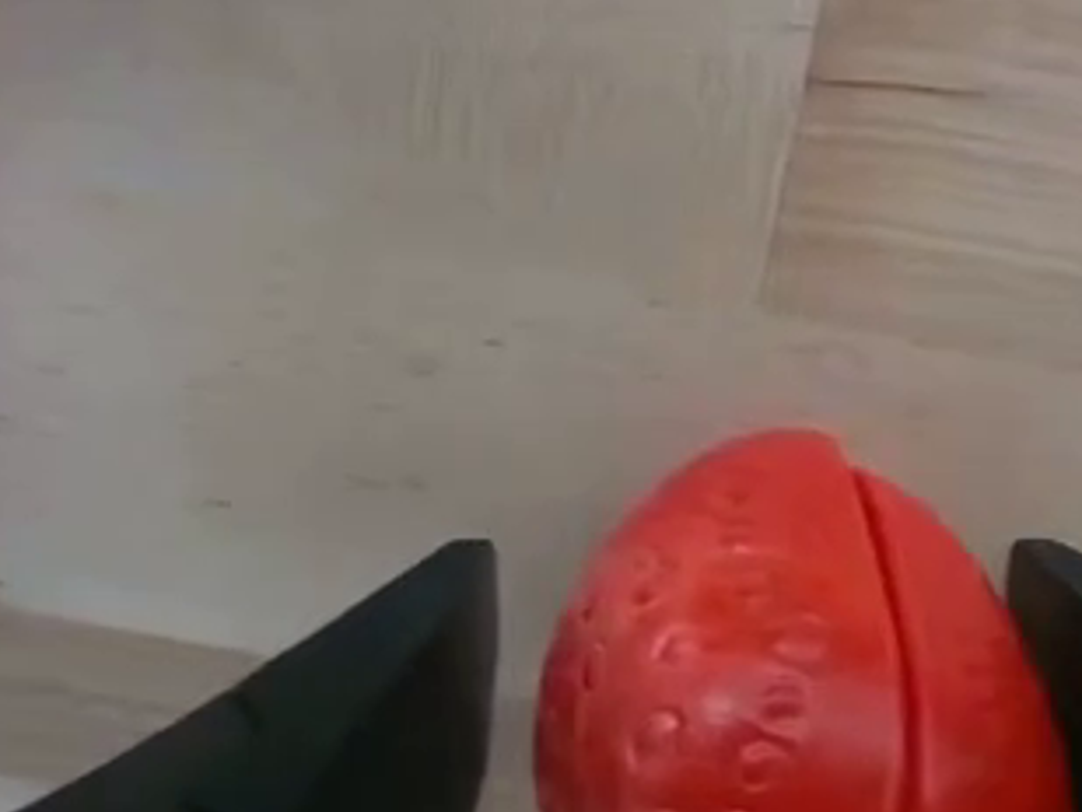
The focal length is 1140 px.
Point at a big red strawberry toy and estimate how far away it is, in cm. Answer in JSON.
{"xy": [807, 698], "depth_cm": 8.0}
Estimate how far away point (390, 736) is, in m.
0.073
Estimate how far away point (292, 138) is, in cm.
10.6
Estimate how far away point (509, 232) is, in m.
0.108
